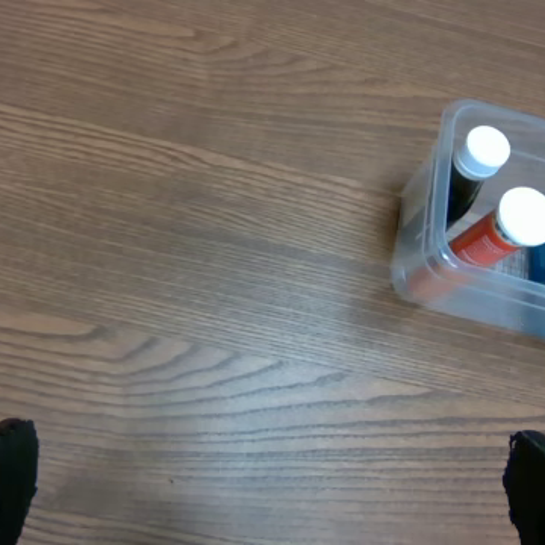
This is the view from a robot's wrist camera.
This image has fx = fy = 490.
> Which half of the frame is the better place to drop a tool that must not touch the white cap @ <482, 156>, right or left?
left
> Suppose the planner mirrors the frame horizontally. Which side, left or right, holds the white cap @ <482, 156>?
left
